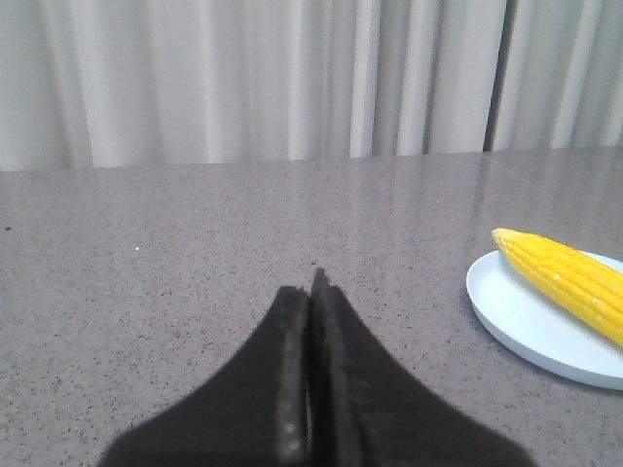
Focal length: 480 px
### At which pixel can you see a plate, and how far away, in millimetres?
column 531, row 322, 397 mm

